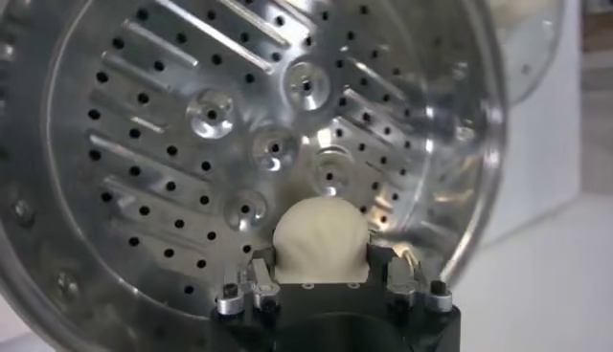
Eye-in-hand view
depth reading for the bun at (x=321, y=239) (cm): 22.6
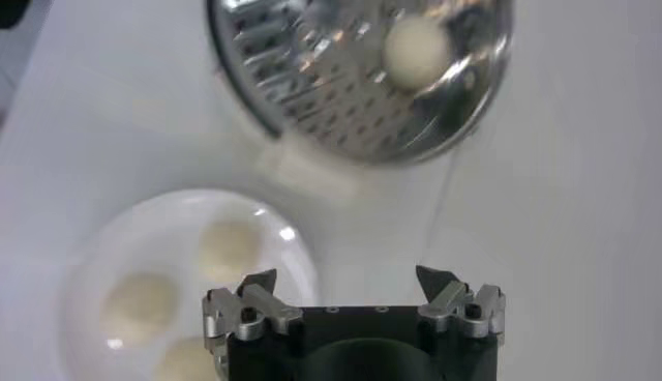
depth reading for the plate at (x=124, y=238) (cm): 40.6
